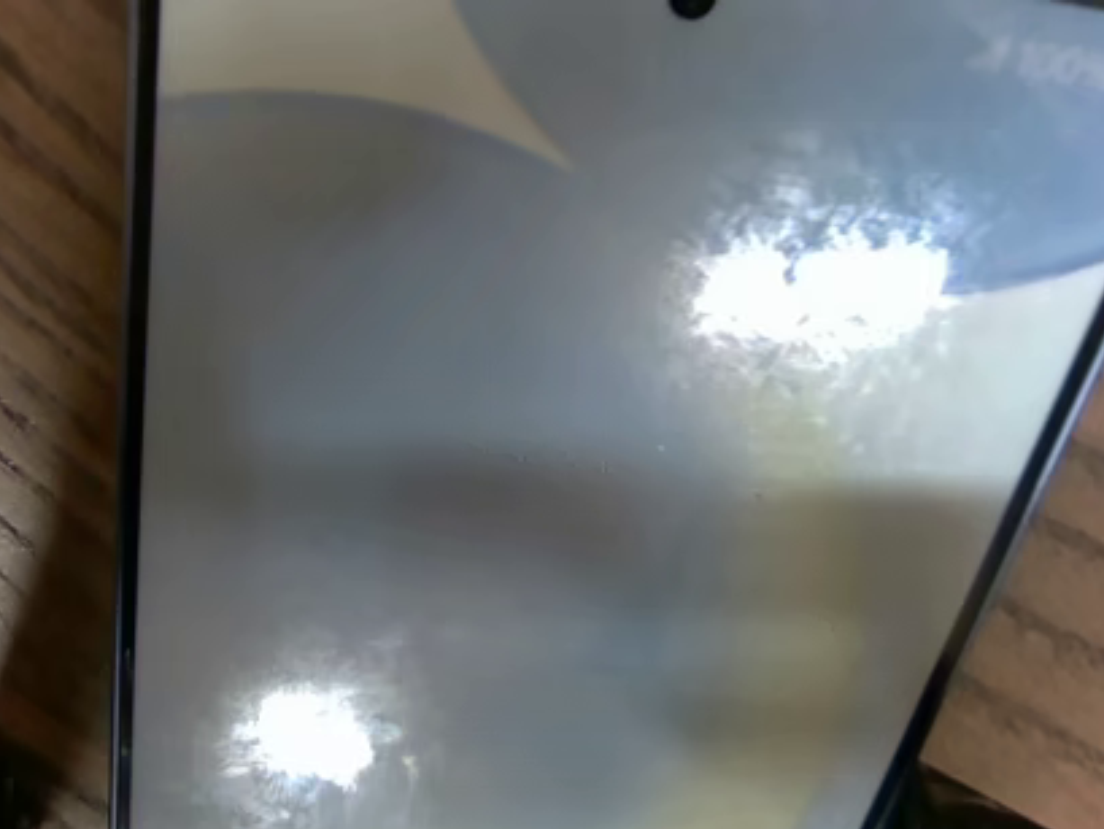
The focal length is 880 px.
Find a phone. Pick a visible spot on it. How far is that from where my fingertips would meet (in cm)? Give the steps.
Where the fingertips would meet: at (439, 798), depth ~ 9.5 cm
Phone: at (635, 282), depth ~ 7.5 cm
Ahead = object depth - fingertip depth = 7.5 - 9.5 = -2.0 cm
Right of the fingertips ~ 1.7 cm
Down from the fingertips ~ -5.1 cm
Straight-line distance = sqrt(ahead**2 + right**2 + down**2) = sqrt((-2.0)**2 + 1.7**2 + (-5.1)**2) = 5.7 cm
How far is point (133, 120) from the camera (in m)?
0.071
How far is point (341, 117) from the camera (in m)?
0.071
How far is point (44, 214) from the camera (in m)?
0.073
